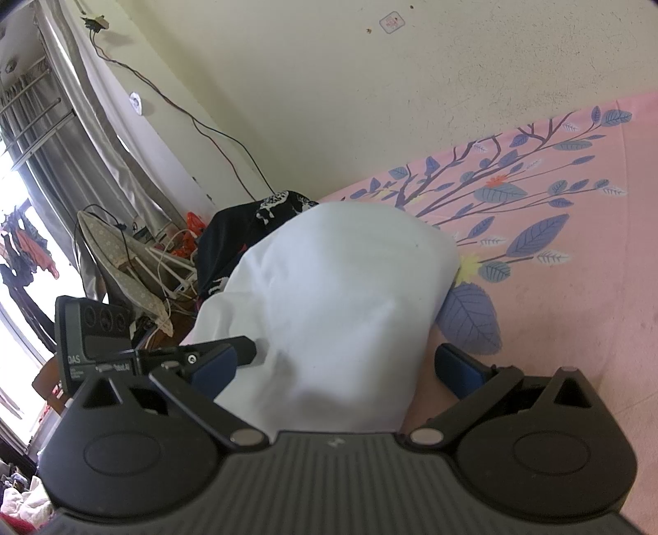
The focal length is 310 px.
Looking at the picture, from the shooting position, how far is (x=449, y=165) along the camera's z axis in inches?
15.29

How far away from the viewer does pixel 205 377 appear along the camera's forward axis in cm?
10.2

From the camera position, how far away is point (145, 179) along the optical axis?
2.940ft

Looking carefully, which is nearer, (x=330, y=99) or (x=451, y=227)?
(x=451, y=227)

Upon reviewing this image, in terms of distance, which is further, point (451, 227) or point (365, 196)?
point (365, 196)

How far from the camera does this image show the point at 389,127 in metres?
0.443

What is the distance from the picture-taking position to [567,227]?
15.7cm

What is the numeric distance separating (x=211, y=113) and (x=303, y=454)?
2.787 ft

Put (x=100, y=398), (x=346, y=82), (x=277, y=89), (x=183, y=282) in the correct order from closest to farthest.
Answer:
(x=100, y=398)
(x=346, y=82)
(x=277, y=89)
(x=183, y=282)

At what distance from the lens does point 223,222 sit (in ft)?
1.604

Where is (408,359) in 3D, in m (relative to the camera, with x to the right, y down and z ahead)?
(0.030, 0.036, 0.128)

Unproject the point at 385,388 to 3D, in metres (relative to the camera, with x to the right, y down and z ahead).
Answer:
(0.019, 0.047, 0.122)

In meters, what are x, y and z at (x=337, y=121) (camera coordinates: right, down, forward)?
(-0.004, -0.273, 0.492)

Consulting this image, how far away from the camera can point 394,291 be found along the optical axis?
5.50 inches

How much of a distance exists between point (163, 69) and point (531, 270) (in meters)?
0.957

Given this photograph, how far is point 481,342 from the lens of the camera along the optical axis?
14.3 cm

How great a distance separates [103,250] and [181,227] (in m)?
0.333

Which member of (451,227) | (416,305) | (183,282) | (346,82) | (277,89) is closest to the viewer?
(416,305)

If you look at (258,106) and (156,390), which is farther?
(258,106)

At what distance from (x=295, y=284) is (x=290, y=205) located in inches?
14.35

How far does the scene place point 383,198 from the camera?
0.439m

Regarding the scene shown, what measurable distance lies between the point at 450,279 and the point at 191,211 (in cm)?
86.4
